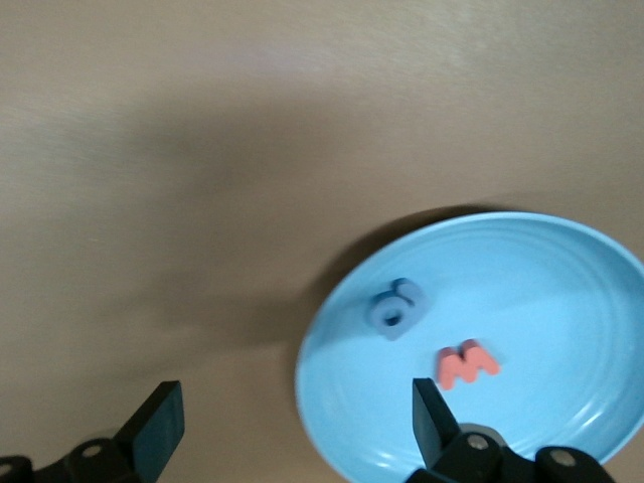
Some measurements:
Please estimate the fingertips' distance from the blue letter @ (x=394, y=308). Answer: Distance is 72 millimeters.
For alignment with the red letter @ (x=465, y=363), would you move the gripper left or right? Answer: The red letter @ (x=465, y=363)? right.
In the direction the gripper is pointing, how far off is the red letter @ (x=465, y=363)? Answer: Looks like 54 millimeters.
